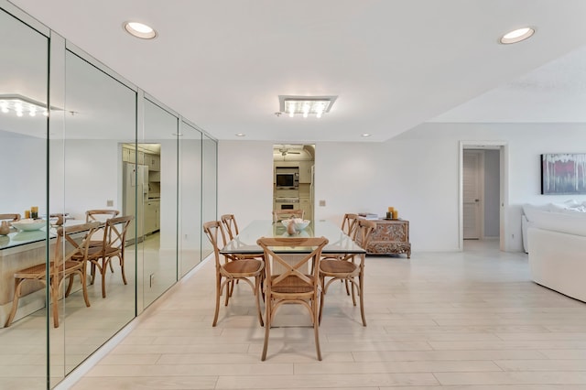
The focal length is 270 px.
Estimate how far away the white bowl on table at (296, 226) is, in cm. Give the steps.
Endpoints: (281, 223), (310, 221)
Real size ≈ 34.5 cm
Size in pixels = √((310 - 281)² + (223 - 221)²) = 29 px
Depth = focal length × real size / size in pixels = 270 × 34.5 / 29 = 321.2 cm
